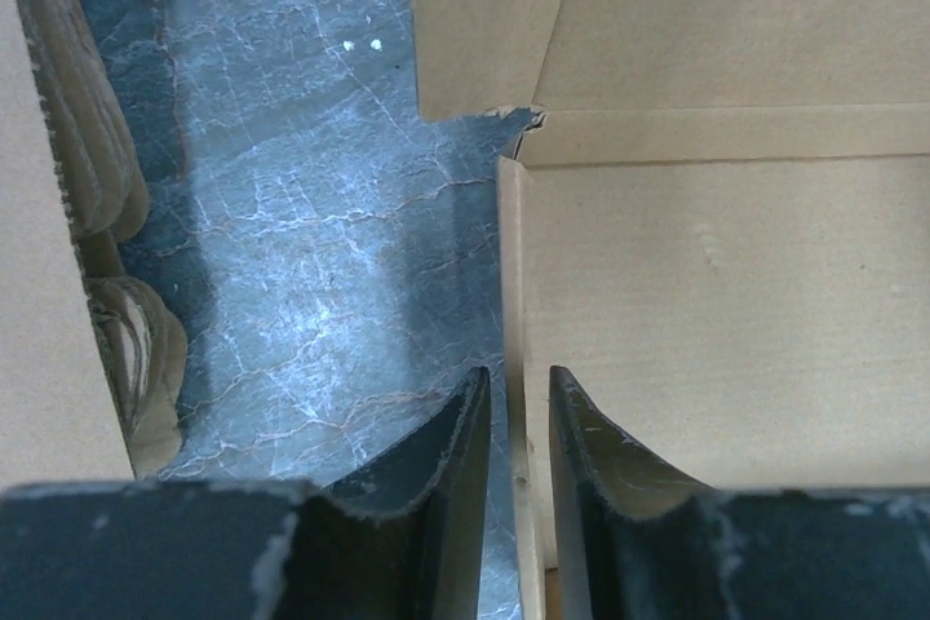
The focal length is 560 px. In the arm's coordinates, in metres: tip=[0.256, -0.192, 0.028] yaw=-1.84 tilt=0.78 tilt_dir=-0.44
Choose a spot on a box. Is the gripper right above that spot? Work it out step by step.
Box: pixel (780, 173)
Spot straight below the gripper: (518, 381)
Gap right in the image ≈ 0.086 m
Gap up in the image ≈ 0.058 m
Image right, in the arm's axes = (cos(yaw), sin(yaw)) = (cos(-1.84), sin(-1.84)) = (-0.266, -0.964)
Image up, in the arm's axes = (-sin(yaw), cos(yaw)) = (0.964, -0.266)
Move = gap right × image right + gap up × image up = 0.086 × (-0.266, -0.964) + 0.058 × (0.964, -0.266) = (0.033, -0.098) m
Target = tip + move = (0.256, -0.192) + (0.033, -0.098) = (0.289, -0.290) m
Distance to move = √(0.033² + (-0.098)²) = 0.103 m
Lined up (within 0.02 m)? 0.103 ≥ 0.02, so no
